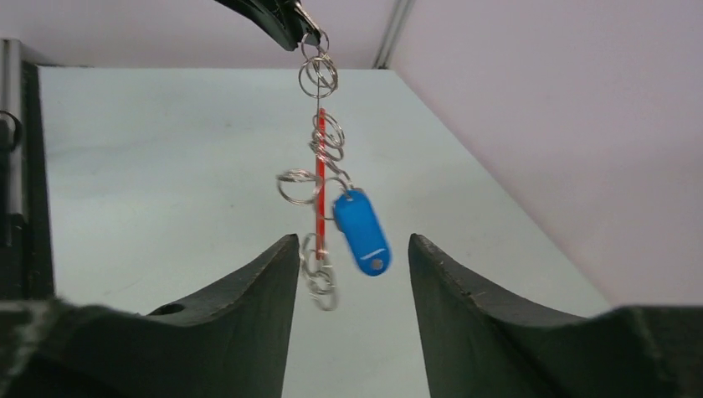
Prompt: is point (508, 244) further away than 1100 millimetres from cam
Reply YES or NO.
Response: NO

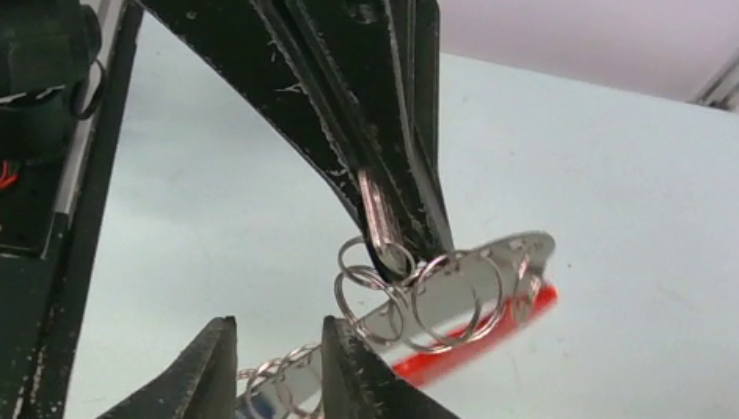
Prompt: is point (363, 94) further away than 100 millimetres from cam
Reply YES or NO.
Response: YES

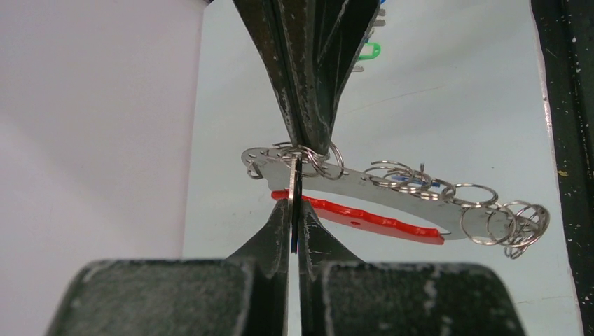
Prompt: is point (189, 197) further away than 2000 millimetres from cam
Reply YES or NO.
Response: NO

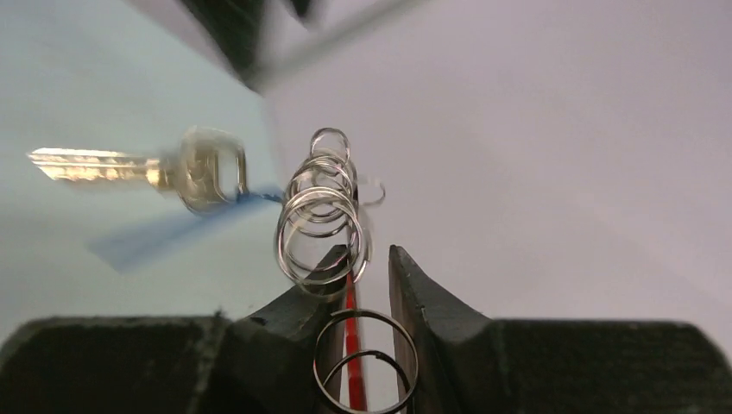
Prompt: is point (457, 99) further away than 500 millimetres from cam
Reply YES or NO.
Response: YES

